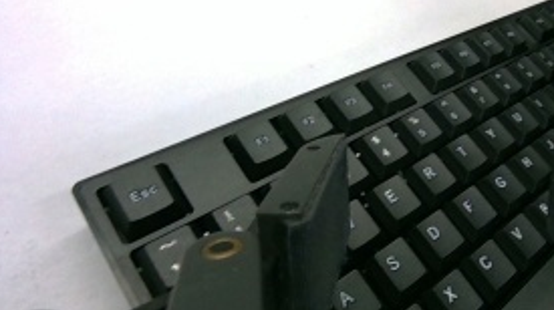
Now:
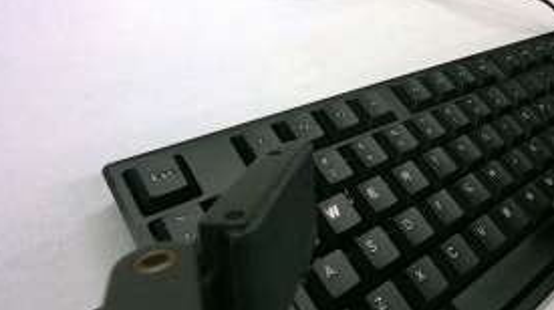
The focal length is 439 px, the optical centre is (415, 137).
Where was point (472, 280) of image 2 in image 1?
[511, 294]
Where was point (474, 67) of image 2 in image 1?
[501, 34]
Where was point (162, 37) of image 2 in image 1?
[142, 14]
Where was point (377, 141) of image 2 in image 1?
[394, 132]
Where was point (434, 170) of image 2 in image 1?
[460, 163]
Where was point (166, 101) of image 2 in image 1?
[150, 93]
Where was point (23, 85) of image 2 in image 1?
out of view
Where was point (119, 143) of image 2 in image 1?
[98, 148]
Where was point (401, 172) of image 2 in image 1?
[424, 168]
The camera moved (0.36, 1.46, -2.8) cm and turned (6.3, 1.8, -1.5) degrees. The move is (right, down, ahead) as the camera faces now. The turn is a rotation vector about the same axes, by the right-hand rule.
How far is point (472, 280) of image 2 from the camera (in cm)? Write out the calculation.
Same point in image 1: (511, 294)
Lens distortion: small
With the camera's turn undone = (511, 294) rotated by (-6.3, -1.8, 1.5) degrees = (496, 352)
Parallax in y = 352 - 280 = 72 px
Pixels from centre = 352 - 137 = 215 px
Depth = (focal length * move down - pixels from centre * move ahead) / parallax = (439 * 1.46 - 215 * (-2.8)) / 72 = (640.94 - (-602)) / 72 = 1242.94 / 72 = 17.3 cm
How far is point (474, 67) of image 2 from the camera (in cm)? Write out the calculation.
Same point in image 1: (501, 34)
Lens distortion: small
With the camera's turn undone = (501, 34) rotated by (-6.3, -1.8, 1.5) degrees = (487, 86)
Parallax in y = 86 - 67 = 19 px
Pixels from centre = 86 - 137 = -51 px
Depth = (focal length * move down - pixels from centre * move ahead) / parallax = (439 * 1.46 - (-51) * (-2.8)) / 19 = (640.94 - 142.8) / 19 = 498.14 / 19 = 26.2 cm
